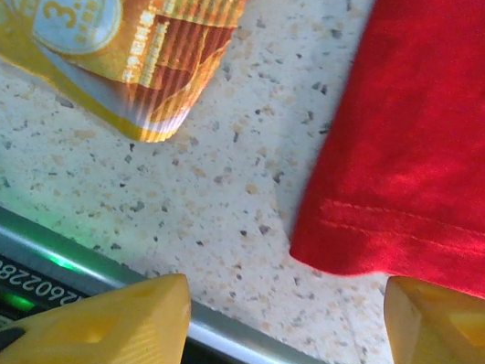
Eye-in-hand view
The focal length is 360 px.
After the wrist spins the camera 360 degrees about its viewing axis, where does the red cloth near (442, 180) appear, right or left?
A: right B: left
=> A
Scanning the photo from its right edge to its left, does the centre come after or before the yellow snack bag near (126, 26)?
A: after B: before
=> B
